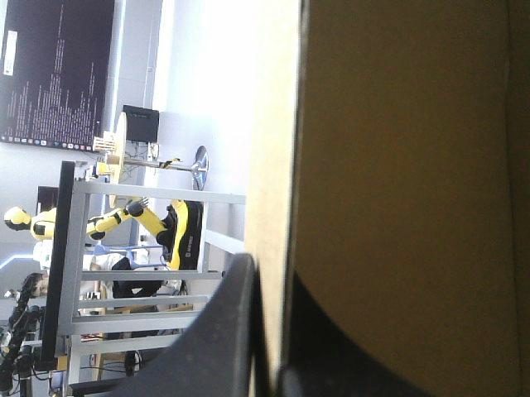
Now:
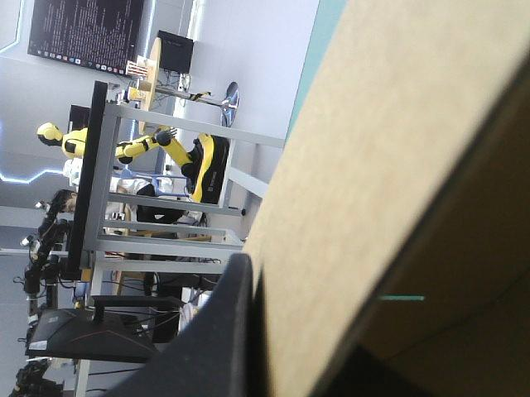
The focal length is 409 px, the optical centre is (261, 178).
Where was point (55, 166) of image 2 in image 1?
[23, 251]
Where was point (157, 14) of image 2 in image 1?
[121, 90]
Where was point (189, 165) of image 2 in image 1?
[164, 233]
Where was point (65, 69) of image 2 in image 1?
[30, 152]
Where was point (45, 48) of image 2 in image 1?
[9, 133]
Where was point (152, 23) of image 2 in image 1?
[117, 99]
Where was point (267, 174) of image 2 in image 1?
[242, 233]
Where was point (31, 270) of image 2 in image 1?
[2, 365]
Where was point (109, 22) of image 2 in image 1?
[74, 102]
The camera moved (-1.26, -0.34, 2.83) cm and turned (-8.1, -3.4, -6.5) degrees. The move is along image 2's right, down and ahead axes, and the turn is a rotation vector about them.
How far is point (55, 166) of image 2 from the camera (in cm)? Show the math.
In image 1: (23, 251)
Lens distortion: small
Corrected for the turn = (23, 251) rotated by (8.1, 3.4, 6.5) degrees = (53, 166)
Parallax in x = 53 - 55 = -2 px, too small to triangulate
Depth ≈ 443.4 cm
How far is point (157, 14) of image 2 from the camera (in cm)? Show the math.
In image 1: (121, 90)
Lens distortion: small
Corrected for the turn = (121, 90) rotated by (8.1, 3.4, 6.5) degrees = (156, 15)
Parallax in x = 156 - 157 = -1 px, too small to triangulate
Depth ≈ 459.5 cm
